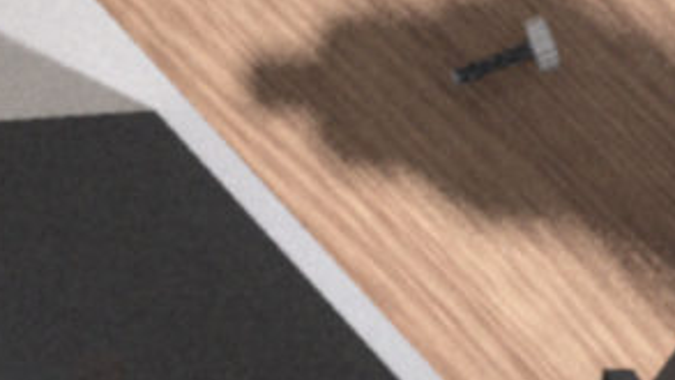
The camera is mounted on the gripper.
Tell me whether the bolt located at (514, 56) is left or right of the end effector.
right
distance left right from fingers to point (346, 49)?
0.9 centimeters left
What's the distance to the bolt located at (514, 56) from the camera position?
31.2 centimeters
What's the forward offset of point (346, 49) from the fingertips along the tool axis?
20.1 centimeters
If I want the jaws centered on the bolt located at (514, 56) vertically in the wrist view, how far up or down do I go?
1.8 centimeters up
